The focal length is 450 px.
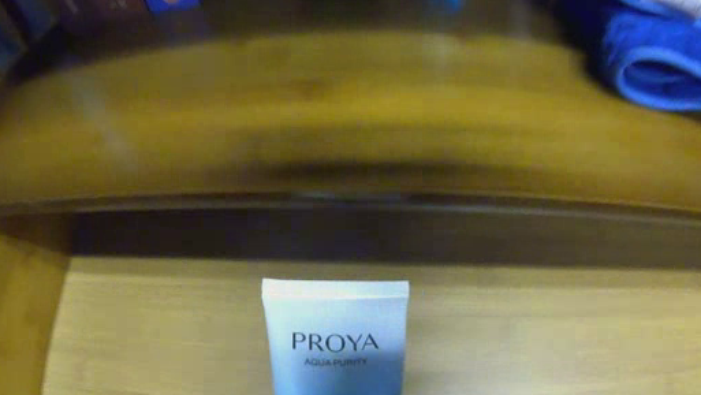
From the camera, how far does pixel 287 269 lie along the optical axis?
0.869 feet

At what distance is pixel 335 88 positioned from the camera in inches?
7.50

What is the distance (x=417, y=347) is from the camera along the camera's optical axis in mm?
230

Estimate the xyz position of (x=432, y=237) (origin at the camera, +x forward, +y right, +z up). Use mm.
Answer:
(270, 50, -27)

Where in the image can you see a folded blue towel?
[697, 44]

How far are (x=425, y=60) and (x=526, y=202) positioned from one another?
0.319 feet

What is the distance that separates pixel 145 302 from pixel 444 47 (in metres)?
0.246

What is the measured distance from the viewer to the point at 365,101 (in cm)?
18.3

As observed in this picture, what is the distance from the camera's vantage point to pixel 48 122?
0.667 ft

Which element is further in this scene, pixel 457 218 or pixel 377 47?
pixel 457 218

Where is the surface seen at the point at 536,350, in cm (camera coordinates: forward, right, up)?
(22.2, 10.6, -9.4)

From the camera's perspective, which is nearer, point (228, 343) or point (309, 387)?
point (309, 387)

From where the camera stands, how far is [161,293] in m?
0.263

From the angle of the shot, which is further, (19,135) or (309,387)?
(19,135)

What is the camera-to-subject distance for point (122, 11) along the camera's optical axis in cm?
27.5

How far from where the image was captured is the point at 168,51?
0.766 ft

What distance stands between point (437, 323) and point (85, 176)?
200mm

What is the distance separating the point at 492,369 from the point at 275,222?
169 mm
